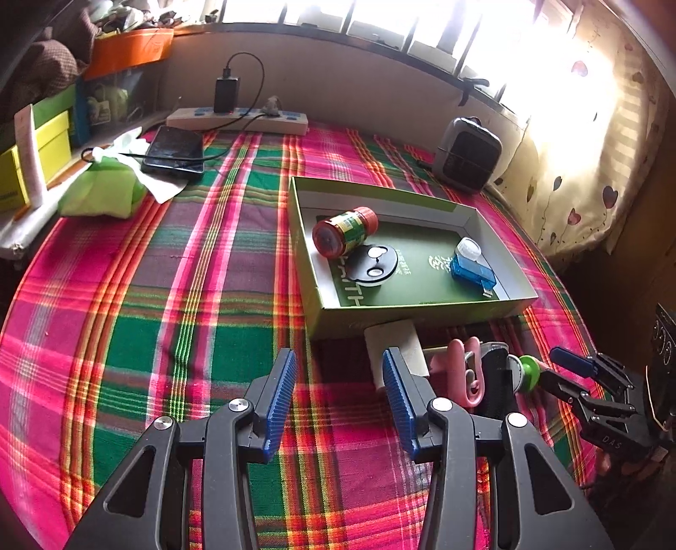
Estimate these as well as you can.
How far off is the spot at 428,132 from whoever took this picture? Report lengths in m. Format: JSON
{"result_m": 0.53}
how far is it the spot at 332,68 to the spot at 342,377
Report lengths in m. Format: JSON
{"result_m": 0.58}
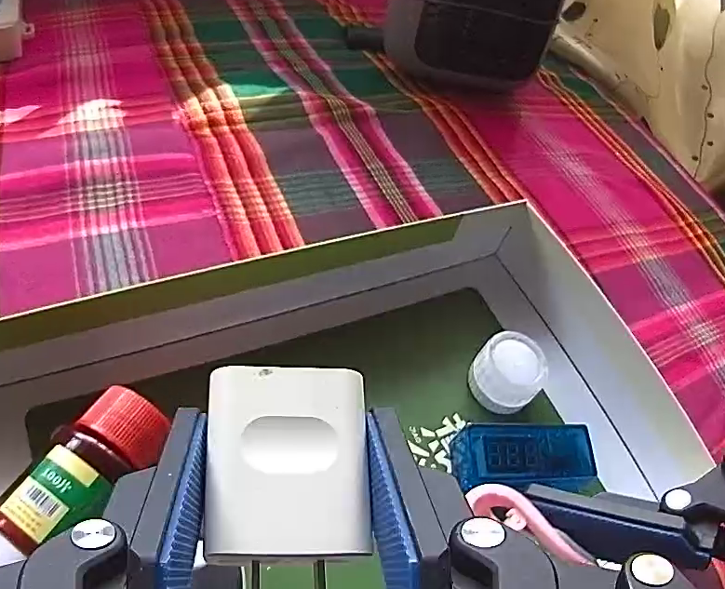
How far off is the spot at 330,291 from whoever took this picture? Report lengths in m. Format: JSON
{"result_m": 0.22}
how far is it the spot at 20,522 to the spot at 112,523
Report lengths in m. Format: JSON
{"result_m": 0.06}
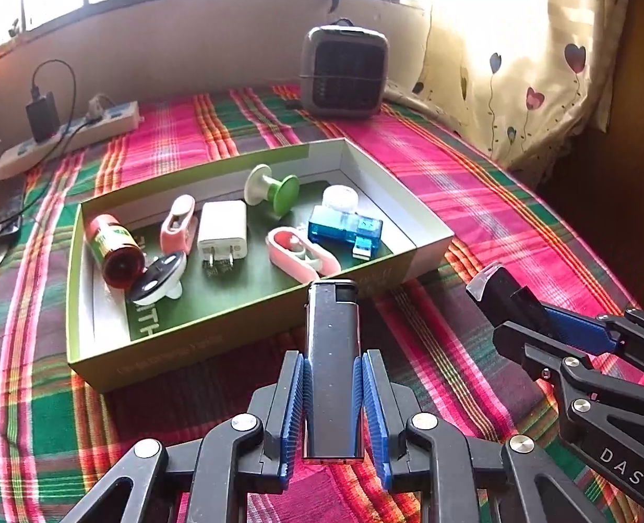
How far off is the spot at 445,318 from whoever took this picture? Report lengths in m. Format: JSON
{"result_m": 0.20}
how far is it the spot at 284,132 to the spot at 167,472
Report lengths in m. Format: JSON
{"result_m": 0.38}
